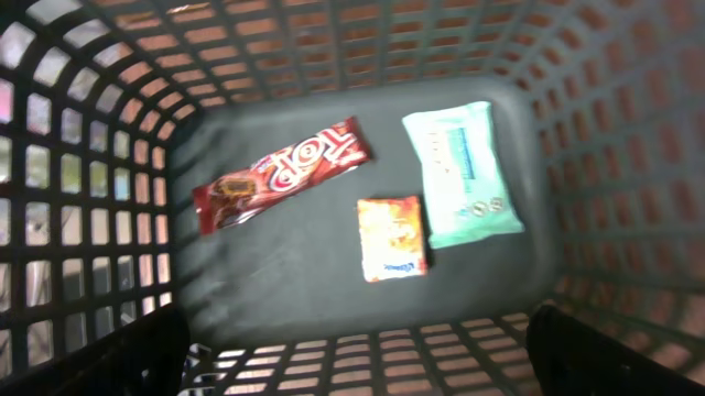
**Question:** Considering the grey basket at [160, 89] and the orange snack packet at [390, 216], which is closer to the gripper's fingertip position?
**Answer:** orange snack packet

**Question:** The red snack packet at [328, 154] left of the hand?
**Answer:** yes

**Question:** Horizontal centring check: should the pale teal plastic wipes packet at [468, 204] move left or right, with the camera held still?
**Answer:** left

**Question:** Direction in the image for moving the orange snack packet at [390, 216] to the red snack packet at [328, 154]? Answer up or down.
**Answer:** up

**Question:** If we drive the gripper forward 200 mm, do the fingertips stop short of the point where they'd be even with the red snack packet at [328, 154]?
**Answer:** yes

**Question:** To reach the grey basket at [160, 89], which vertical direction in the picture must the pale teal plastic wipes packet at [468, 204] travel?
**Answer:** up

